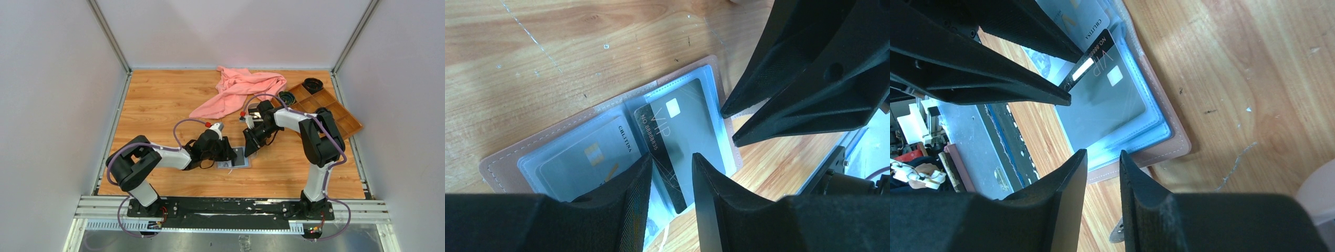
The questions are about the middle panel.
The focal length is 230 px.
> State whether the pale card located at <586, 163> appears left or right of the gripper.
left
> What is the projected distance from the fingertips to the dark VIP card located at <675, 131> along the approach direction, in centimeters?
1.8 centimeters
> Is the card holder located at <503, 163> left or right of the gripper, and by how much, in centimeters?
left 7.9 centimeters
